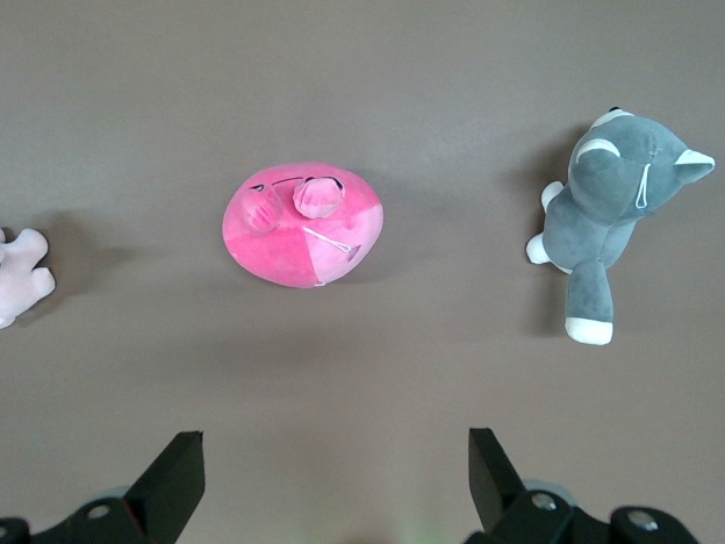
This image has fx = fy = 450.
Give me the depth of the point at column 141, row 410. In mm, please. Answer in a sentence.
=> From the viewpoint of this photo, the point at column 141, row 410 is 669 mm away.
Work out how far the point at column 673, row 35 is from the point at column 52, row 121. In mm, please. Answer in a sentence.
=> The point at column 52, row 121 lies at a distance from the point at column 673, row 35 of about 826 mm.
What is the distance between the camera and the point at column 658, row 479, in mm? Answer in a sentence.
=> The distance between the camera and the point at column 658, row 479 comes out to 672 mm.
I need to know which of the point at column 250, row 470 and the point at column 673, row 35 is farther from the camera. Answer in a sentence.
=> Between the point at column 250, row 470 and the point at column 673, row 35, the one lying at greater depth is the point at column 250, row 470.
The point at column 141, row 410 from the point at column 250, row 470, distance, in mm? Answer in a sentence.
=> The vector from the point at column 141, row 410 to the point at column 250, row 470 has a length of 186 mm.
